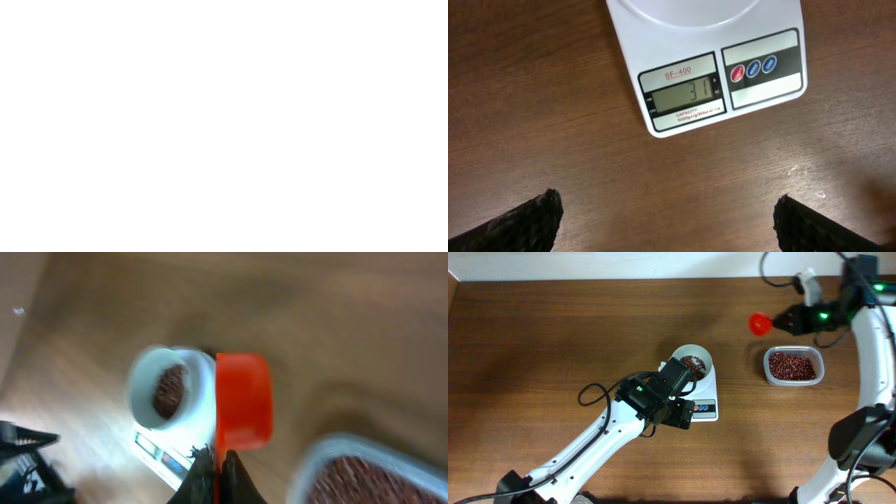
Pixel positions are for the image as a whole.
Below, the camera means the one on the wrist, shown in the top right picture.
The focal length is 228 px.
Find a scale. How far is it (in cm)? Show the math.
Position in the image: (764, 35)
Endpoints: (627, 71), (802, 20)
Span in pixels = √((802 - 627)² + (71 - 20)²) = 182 px
Real span ≈ 15.2 cm
Distance from the camera = focal length · real span / span in pixels = 228 · 15.2 / 182 = 19.0 cm
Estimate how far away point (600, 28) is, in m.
0.20
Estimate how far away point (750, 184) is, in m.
0.24
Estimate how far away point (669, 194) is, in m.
0.24
